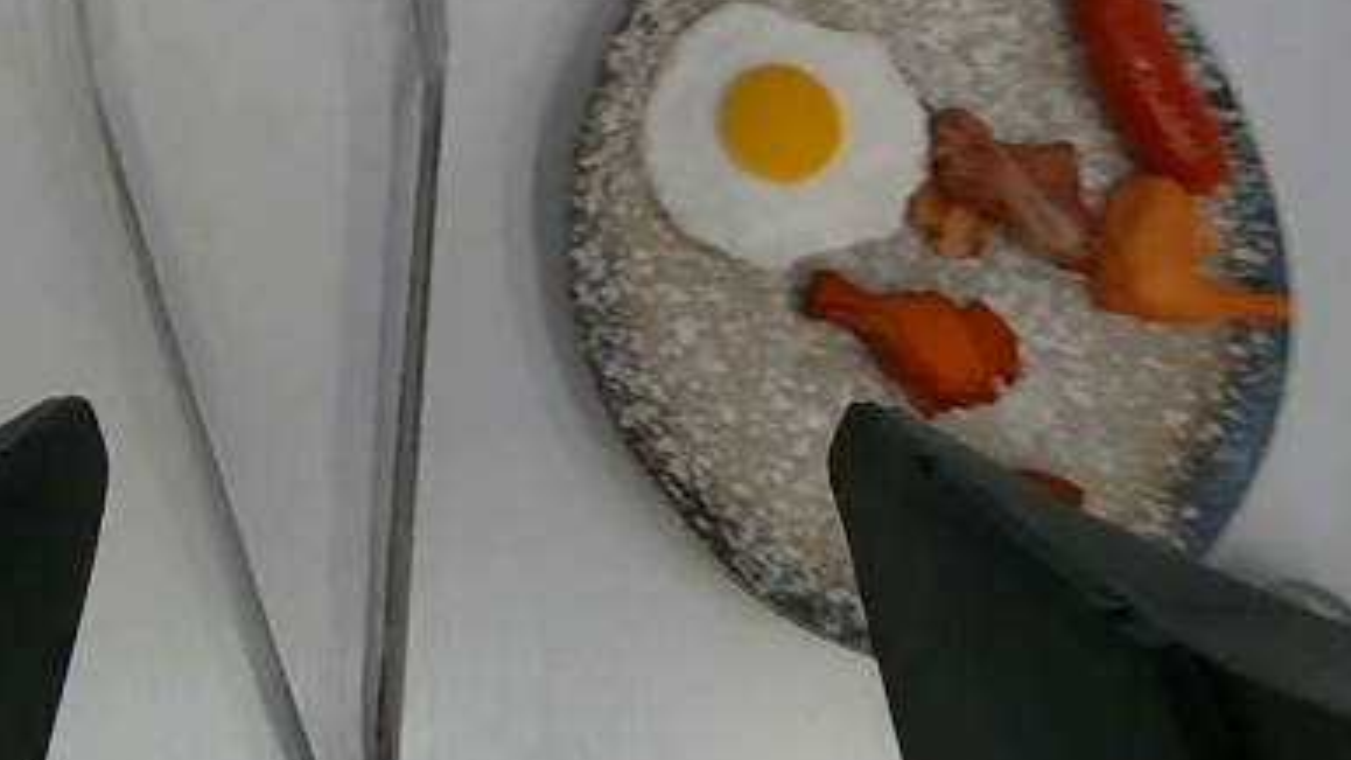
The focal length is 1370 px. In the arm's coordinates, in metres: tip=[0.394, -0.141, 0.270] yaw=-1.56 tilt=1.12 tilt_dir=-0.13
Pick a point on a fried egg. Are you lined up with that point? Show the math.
Fried egg: pixel (782, 117)
Going straight down, the gripper lands at: (225, 533)
Offset right in the image ~ 0.162 m
Offset up in the image ~ 0.132 m
Image right, in the arm's axes = (cos(yaw), sin(yaw)) = (cos(-1.56), sin(-1.56)) = (0.011, -1.000)
Image up, in the arm's axes = (-sin(yaw), cos(yaw)) = (1.000, 0.011)
Move = offset right * image right + offset up * image up = 0.162 * (0.011, -1.000) + 0.132 * (1.000, 0.011) = (0.134, -0.161) m
New position = tip + move = (0.394, -0.141) + (0.134, -0.161) = (0.528, -0.302) m
Length of the move = sqrt(0.134**2 + (-0.161)**2) = 0.209 m
Lined up (within 0.02 m)? 0.209 >= 0.02, so no
